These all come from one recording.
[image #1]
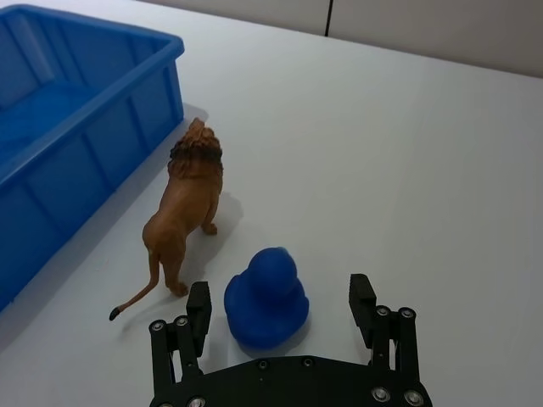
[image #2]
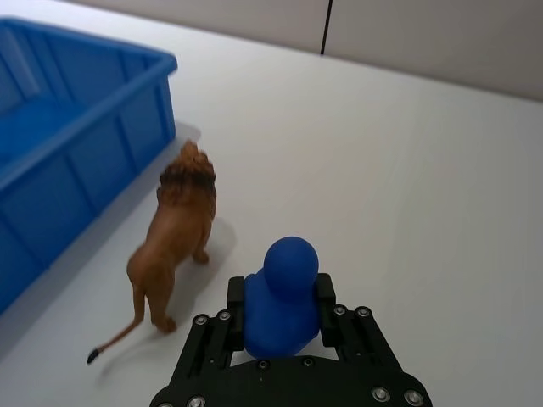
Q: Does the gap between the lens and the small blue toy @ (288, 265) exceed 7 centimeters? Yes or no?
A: Yes
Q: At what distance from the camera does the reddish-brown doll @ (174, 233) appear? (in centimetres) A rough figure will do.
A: 17 centimeters
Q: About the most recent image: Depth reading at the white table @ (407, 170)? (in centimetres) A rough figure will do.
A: 29 centimeters
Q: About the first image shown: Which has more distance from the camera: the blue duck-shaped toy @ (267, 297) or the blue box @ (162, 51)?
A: The blue box
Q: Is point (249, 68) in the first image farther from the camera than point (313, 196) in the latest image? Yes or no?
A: Yes
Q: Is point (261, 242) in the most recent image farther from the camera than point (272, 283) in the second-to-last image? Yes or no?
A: Yes
